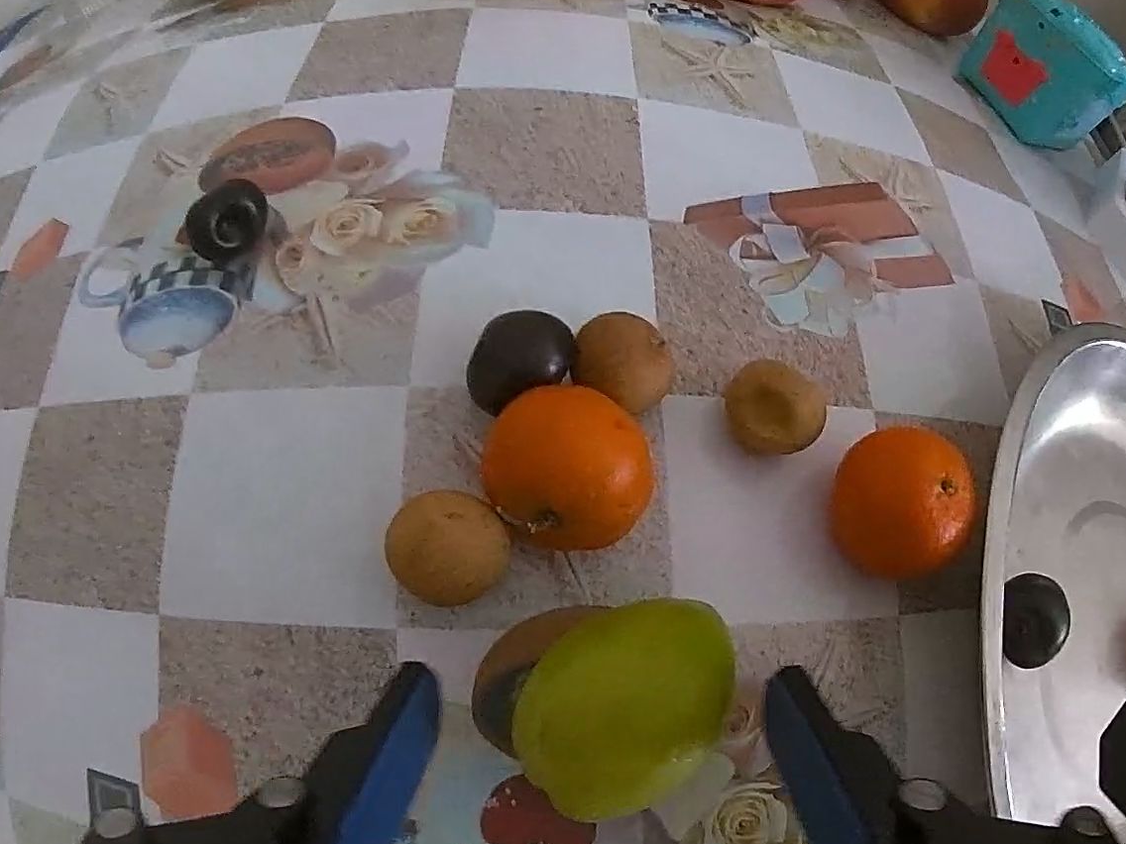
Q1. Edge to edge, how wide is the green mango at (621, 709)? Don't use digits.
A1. five centimetres

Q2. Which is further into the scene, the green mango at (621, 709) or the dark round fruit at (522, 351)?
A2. the dark round fruit

